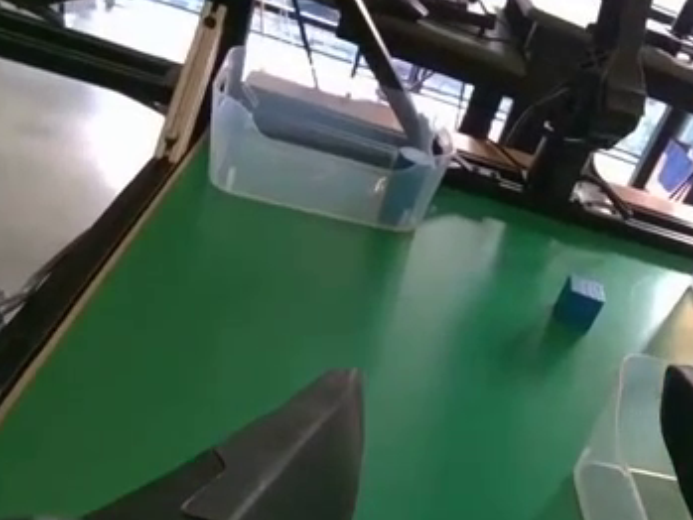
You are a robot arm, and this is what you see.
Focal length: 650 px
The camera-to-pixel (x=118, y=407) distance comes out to 0.34 m.
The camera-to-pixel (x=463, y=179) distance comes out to 0.67 m.
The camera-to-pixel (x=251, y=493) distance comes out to 0.07 m.
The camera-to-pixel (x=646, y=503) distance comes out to 0.36 m.
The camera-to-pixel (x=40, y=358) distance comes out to 0.36 m.
